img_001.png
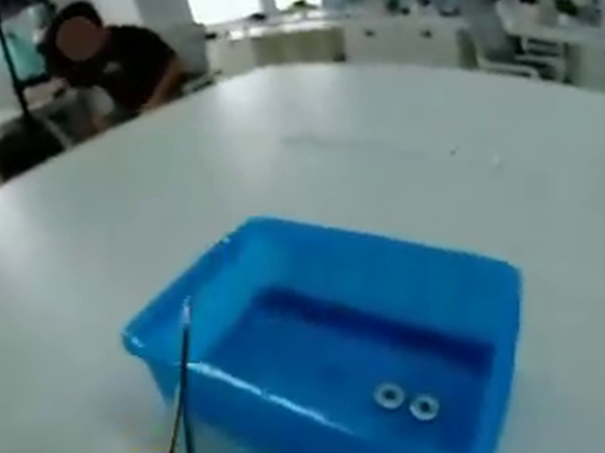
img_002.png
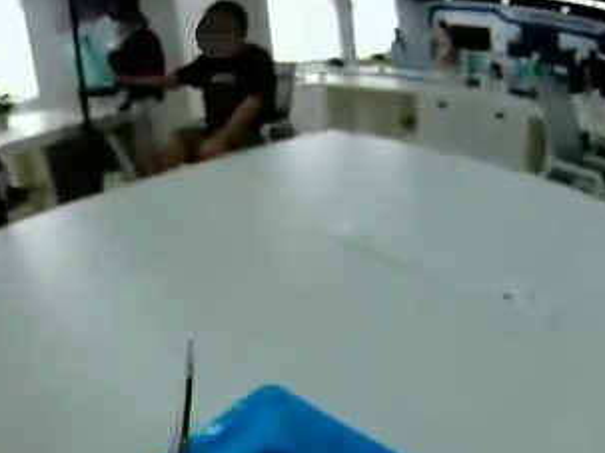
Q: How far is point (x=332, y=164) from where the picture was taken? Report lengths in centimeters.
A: Roughly 89.0 centimeters.
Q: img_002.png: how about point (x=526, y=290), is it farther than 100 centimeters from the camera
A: No.
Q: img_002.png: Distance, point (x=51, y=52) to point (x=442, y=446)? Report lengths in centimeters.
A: Roughly 430.8 centimeters.
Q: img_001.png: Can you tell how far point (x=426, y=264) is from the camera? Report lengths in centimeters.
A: Roughly 22.2 centimeters.
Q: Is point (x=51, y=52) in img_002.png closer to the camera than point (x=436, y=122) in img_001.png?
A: No.
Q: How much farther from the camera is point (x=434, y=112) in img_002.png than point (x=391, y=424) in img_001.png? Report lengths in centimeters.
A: 236.8 centimeters.
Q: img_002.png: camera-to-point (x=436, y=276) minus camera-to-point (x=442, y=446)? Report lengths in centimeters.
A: Roughly 21.2 centimeters.
